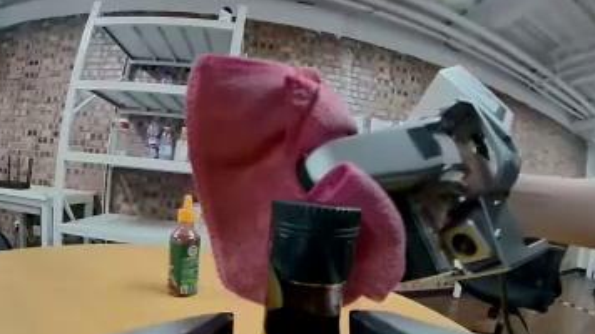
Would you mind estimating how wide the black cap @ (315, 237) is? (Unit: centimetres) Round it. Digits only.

3

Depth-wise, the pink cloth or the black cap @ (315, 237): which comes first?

black cap

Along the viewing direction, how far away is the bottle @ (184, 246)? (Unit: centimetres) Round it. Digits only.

41

